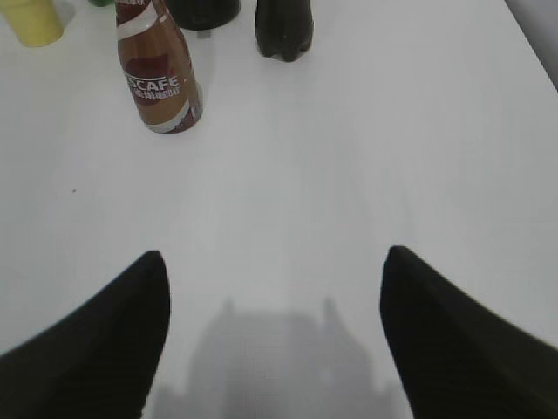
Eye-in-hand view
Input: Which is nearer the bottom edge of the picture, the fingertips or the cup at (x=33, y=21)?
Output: The fingertips are nearer the bottom of the picture than the cup at (x=33, y=21).
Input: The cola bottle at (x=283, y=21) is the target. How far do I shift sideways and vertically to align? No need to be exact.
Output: Right: 1 centimeter, up: 5 centimeters.
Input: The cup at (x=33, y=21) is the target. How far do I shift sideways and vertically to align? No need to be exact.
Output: Left: 24 centimeters, up: 5 centimeters.
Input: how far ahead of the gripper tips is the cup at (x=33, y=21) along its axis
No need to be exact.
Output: Around 37 centimeters.
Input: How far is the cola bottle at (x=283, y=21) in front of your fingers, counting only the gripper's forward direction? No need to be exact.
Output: Around 31 centimeters.
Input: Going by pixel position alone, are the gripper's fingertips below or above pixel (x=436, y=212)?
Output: In the image, the gripper's fingertips are below pixel (x=436, y=212).
